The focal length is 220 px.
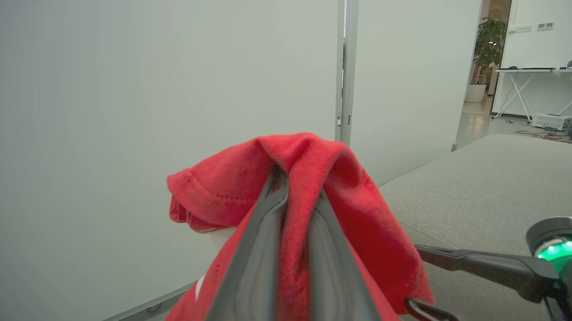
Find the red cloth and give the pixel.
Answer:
(223, 191)

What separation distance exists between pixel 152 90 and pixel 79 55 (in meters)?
0.13

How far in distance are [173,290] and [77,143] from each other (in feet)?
1.50

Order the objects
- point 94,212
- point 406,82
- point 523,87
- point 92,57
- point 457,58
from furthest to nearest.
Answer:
point 523,87 → point 457,58 → point 406,82 → point 94,212 → point 92,57

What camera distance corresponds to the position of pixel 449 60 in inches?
42.57

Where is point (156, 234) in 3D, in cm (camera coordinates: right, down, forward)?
(-32.2, 20.3, 53.0)

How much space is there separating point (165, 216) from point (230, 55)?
1.379 feet

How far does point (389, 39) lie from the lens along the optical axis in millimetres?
802

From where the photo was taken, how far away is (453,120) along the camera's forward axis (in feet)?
4.23

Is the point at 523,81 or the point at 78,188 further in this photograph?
the point at 523,81

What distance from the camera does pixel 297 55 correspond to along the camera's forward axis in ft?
2.00

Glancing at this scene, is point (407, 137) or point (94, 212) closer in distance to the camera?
point (94, 212)

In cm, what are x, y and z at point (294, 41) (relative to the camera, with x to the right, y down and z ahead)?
(2.0, -30.3, 58.8)

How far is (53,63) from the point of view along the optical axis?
349mm

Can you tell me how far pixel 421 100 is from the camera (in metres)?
1.04

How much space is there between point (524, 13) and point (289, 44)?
4075 millimetres

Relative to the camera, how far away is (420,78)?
3.218 feet

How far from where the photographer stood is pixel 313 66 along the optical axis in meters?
0.65
